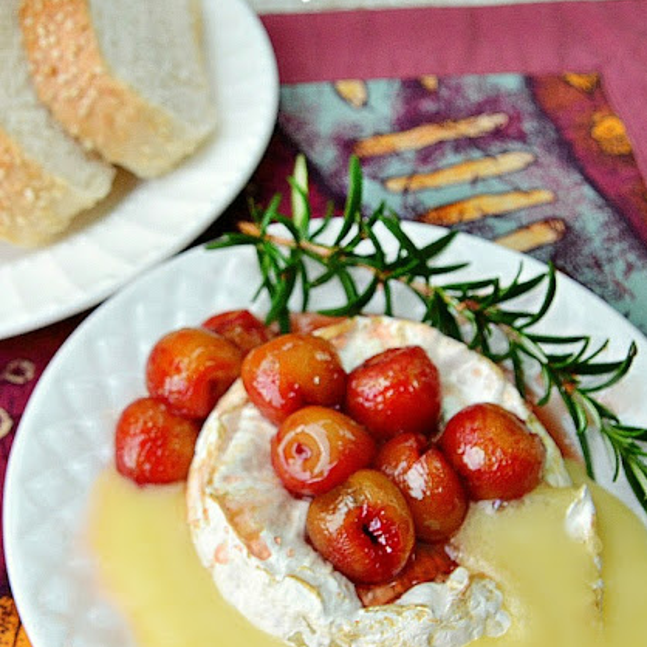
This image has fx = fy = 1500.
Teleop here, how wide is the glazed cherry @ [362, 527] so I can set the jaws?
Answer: 0.025 m
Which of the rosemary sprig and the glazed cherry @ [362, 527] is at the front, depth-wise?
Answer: the glazed cherry
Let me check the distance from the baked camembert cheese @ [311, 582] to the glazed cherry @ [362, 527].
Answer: 0.020 m
